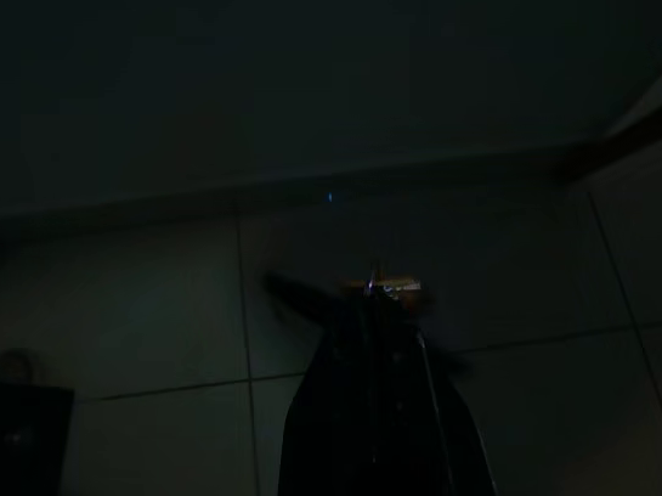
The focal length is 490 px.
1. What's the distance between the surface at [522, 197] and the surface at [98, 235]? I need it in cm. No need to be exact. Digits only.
72
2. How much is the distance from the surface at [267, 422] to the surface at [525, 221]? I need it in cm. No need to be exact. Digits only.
52
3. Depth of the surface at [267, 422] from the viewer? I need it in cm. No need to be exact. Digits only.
70
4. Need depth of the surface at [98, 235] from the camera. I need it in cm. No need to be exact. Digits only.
82
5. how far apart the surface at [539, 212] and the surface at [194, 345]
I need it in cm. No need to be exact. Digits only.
60
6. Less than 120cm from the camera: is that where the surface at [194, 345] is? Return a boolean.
true
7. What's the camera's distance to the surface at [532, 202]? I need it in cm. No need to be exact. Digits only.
81
